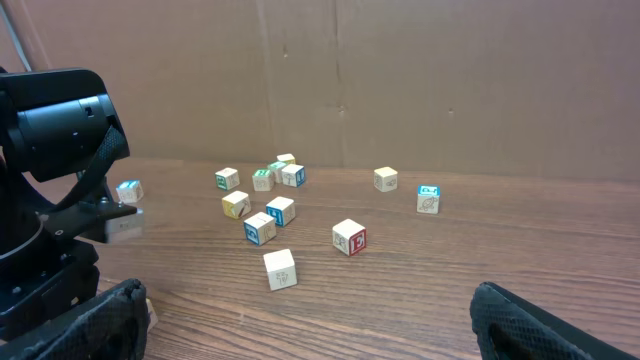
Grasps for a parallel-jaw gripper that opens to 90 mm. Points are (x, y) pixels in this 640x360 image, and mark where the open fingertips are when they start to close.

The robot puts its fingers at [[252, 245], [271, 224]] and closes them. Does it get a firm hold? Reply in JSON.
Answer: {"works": true}

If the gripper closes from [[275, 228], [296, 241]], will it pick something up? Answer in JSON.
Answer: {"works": false, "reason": "finger_hits_object"}

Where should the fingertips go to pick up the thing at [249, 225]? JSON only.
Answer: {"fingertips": [[242, 228], [270, 247]]}

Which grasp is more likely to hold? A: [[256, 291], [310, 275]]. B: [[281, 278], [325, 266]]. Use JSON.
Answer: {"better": "A", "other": "finger_hits_object"}

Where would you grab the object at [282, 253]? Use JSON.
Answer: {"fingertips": [[258, 281], [303, 269]]}

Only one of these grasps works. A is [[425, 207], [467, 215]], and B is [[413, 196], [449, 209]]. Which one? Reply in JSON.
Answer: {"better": "B", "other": "finger_hits_object"}

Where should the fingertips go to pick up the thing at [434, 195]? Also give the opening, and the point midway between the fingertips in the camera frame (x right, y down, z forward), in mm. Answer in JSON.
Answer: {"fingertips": [[408, 202], [448, 209]], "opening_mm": 58, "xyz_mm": [164, 40, 482]}

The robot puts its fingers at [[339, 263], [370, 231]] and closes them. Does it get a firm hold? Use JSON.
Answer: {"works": true}

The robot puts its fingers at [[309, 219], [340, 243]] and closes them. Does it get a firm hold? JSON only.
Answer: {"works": false, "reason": "finger_hits_object"}

